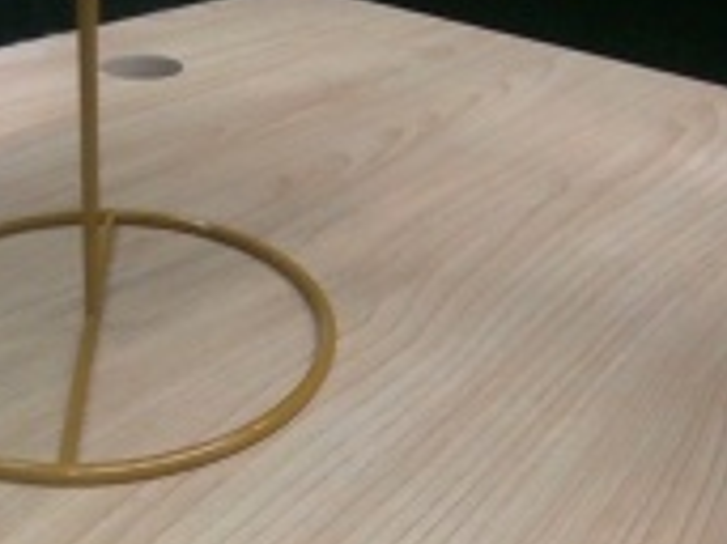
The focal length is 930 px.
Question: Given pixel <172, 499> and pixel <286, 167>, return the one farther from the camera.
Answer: pixel <286, 167>

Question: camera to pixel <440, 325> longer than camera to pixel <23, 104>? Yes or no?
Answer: no

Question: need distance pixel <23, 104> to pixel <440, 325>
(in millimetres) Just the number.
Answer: 276

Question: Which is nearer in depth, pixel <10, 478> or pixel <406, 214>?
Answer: pixel <10, 478>

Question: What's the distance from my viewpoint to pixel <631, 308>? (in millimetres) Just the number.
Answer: 352

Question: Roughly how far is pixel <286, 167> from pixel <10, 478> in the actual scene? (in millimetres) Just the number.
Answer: 234

